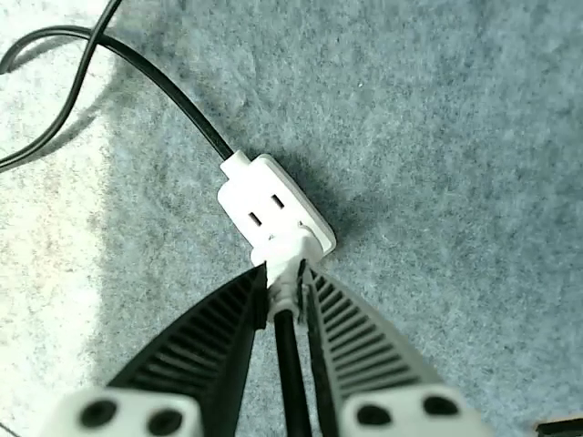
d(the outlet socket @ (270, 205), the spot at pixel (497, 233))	10.1 cm
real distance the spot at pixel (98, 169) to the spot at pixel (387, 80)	13.6 cm
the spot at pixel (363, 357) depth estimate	9.0 cm
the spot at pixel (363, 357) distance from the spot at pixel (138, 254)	14.9 cm
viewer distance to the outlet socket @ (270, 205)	16.5 cm
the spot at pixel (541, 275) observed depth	18.5 cm
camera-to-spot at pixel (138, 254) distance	20.7 cm
